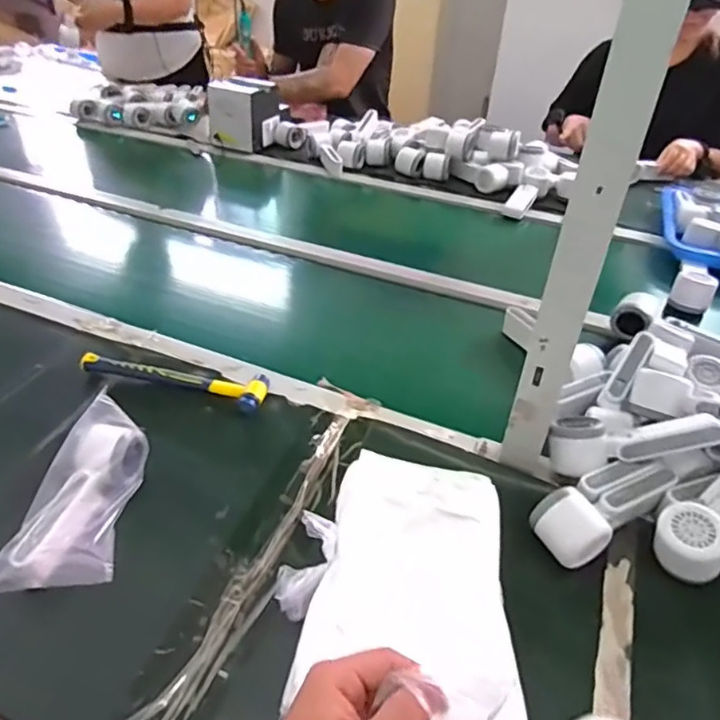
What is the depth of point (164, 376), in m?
0.74
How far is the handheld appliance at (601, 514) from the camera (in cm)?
58.5
